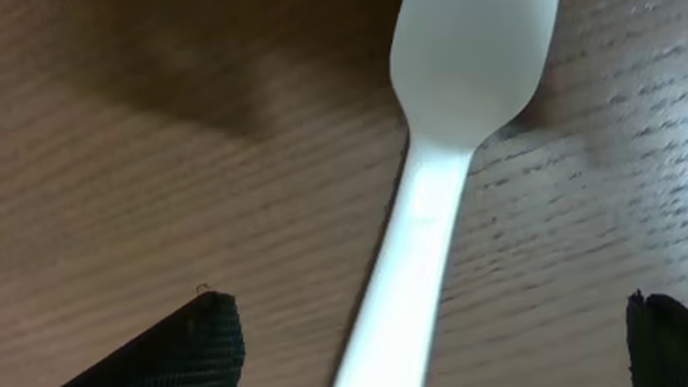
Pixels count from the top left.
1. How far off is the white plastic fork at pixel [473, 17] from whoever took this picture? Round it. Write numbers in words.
Four inches
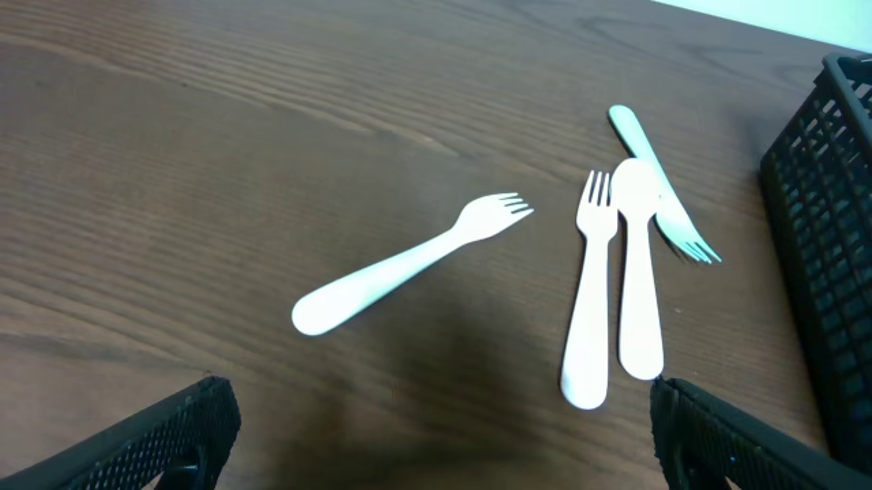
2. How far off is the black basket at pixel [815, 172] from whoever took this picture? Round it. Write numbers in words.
Eleven inches
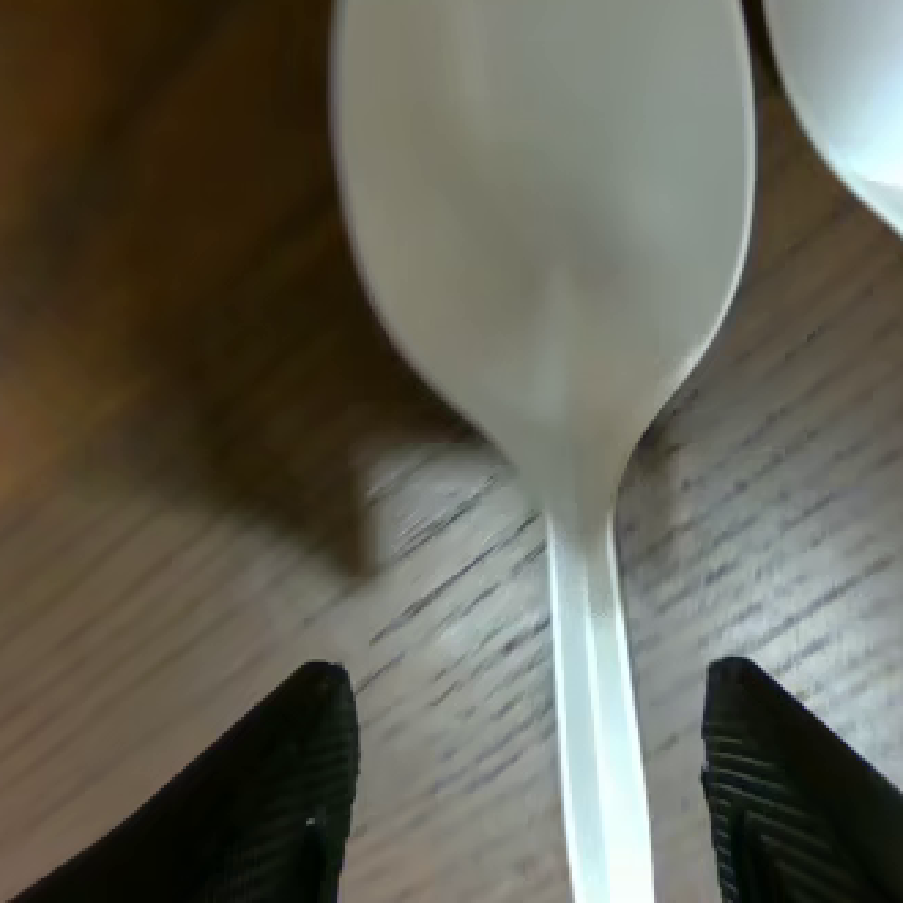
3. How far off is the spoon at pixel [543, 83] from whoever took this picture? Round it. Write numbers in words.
Three inches
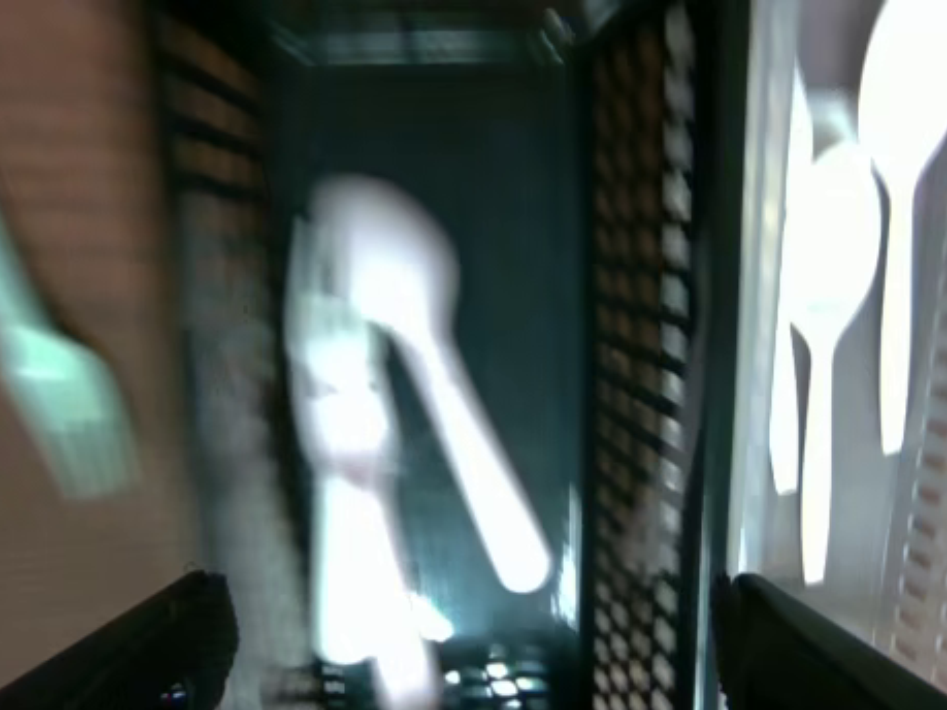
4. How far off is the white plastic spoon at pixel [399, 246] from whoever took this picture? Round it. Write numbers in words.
Nine inches
